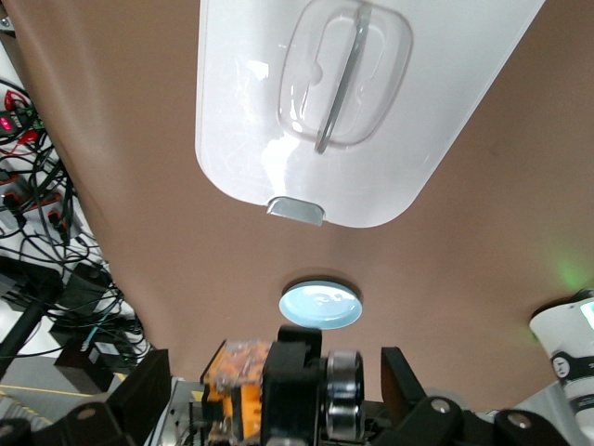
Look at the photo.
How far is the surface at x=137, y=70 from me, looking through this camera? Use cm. Around 46.6cm
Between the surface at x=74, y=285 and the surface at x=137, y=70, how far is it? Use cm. Around 61.6cm
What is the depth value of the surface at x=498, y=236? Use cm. Around 61.8cm
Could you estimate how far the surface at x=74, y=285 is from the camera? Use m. Around 0.855m
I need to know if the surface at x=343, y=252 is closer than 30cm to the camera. No
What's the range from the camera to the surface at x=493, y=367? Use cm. Around 96.5cm
